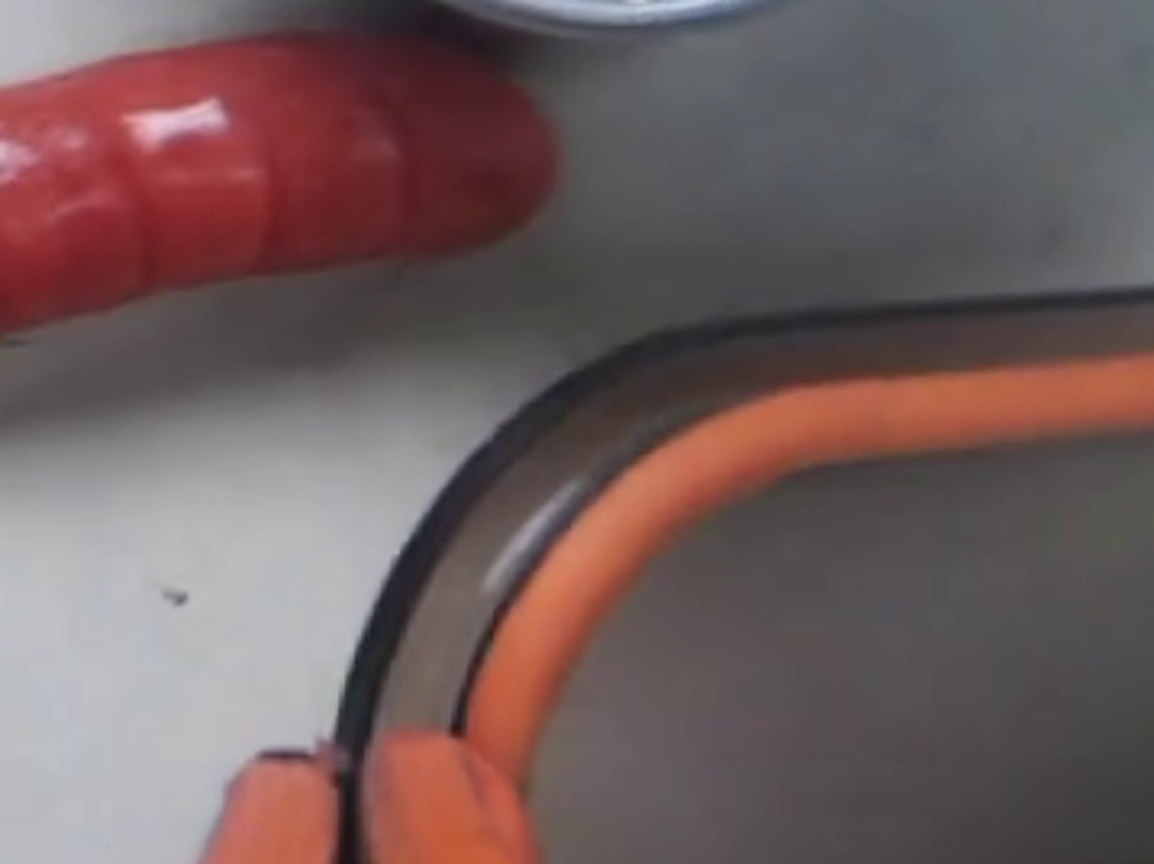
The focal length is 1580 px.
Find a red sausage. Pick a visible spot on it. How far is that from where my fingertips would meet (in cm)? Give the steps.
Where the fingertips would meet: at (351, 861), depth ≈ 12.0 cm
Red sausage: at (140, 175), depth ≈ 18.0 cm
Ahead = object depth - fingertip depth = 18.0 - 12.0 = 6.0 cm
Right of the fingertips ≈ -2.4 cm
Down from the fingertips ≈ -6.2 cm
Distance = sqrt(ahead^2 + right^2 + down^2) = sqrt(6.0^2 + (-2.4)^2 + (-6.2)^2) = 9.0 cm
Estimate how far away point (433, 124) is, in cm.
18.8
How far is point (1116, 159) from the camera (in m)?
0.215
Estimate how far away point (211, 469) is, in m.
0.208
